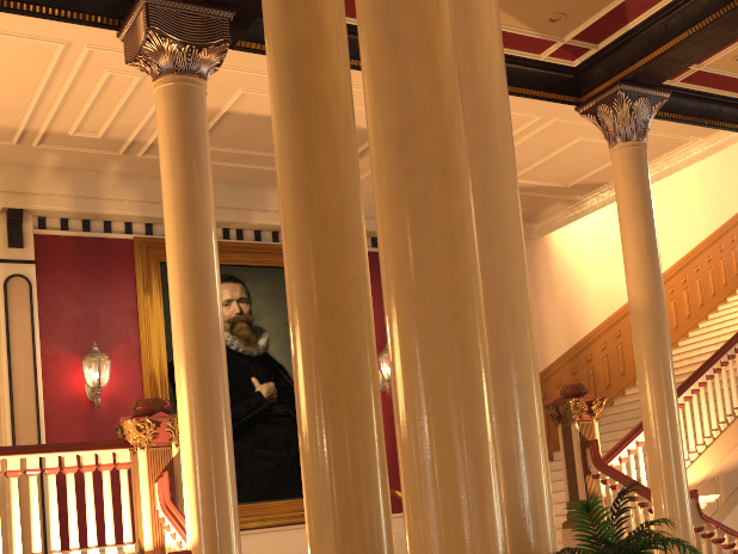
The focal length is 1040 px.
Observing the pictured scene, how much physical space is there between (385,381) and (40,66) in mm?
5738

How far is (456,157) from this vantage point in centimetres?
369

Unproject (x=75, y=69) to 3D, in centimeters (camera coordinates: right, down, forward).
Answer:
(-249, -174, 969)

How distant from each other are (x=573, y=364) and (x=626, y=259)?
233 inches

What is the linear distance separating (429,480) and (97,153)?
9.01 meters

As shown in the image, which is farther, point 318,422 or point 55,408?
point 55,408

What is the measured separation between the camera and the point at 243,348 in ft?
41.9

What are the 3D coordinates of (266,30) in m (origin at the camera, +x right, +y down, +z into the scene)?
(-0.43, -1.03, 4.67)

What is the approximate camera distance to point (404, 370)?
352 centimetres

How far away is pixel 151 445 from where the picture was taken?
8326 mm

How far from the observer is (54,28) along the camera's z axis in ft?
29.6

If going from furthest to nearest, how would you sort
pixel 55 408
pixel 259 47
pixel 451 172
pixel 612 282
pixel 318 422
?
pixel 612 282 > pixel 55 408 > pixel 259 47 > pixel 318 422 > pixel 451 172

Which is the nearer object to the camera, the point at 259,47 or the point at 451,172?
the point at 451,172

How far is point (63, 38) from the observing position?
920cm

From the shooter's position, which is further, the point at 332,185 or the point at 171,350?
the point at 171,350

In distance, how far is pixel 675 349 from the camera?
1608 cm

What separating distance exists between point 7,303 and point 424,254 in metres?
9.01

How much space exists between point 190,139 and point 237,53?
7.01 ft

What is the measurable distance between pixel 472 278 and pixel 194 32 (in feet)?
15.7

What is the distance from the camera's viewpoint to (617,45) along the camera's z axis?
9.53m

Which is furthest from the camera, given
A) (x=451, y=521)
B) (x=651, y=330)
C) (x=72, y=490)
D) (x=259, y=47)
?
(x=651, y=330)

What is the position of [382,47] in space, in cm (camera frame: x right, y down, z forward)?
(5, -79, 377)

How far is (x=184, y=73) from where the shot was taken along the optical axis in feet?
25.7
